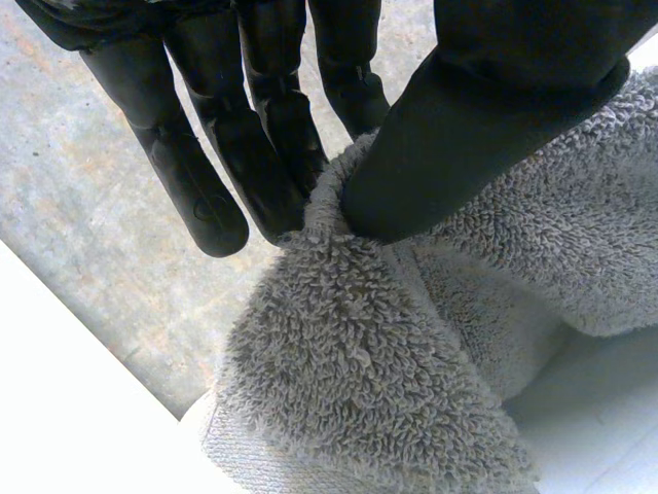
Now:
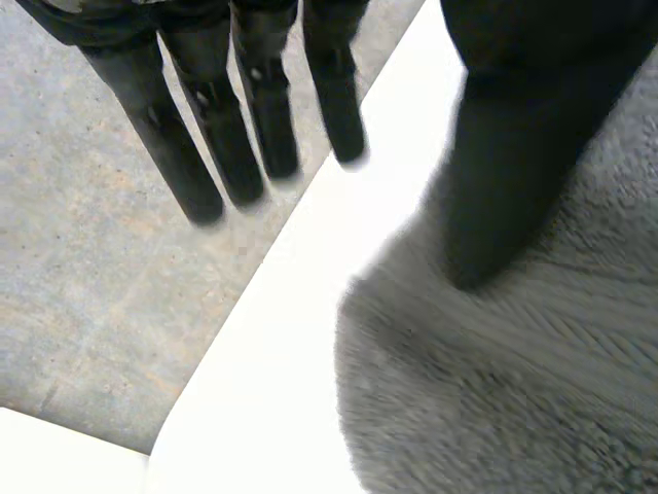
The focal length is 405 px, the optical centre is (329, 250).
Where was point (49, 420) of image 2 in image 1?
[127, 368]
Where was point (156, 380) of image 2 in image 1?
[203, 369]
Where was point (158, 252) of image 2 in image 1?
[240, 282]
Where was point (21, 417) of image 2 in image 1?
[114, 360]
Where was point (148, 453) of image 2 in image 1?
[179, 419]
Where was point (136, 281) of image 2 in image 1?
[218, 296]
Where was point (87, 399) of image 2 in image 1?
[154, 365]
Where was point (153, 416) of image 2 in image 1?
[190, 393]
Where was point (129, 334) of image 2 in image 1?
[199, 330]
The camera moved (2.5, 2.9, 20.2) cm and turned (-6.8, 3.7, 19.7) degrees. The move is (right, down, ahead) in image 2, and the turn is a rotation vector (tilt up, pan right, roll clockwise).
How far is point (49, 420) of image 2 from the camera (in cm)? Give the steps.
Match in image 1: (127, 368)
Lens distortion: small
Without the rotation = (127, 368) rotated by (6.8, -3.7, -19.7) degrees = (146, 386)
Disparity in x = 146 - 49 = 97 px
Pixels from centre = 146 - 329 = -183 px
Depth = (focal length × move right - pixels from centre × move ahead) / disparity = (405 × 2.5 - (-183) × 20.2) / 97 = (1012.5 - (-3696.6)) / 97 = 4709.1 / 97 = 48.5 cm
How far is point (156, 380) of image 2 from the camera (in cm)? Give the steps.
Match in image 1: (203, 369)
Lens distortion: small
Without the rotation = (203, 369) rotated by (6.8, -3.7, -19.7) degrees = (218, 360)
Disparity in x = 218 - 156 = 62 px
Pixels from centre = 218 - 329 = -111 px
Depth = (focal length × move right - pixels from centre × move ahead) / disparity = (405 × 2.5 - (-111) × 20.2) / 62 = (1012.5 - (-2242.2)) / 62 = 3254.7 / 62 = 52.5 cm
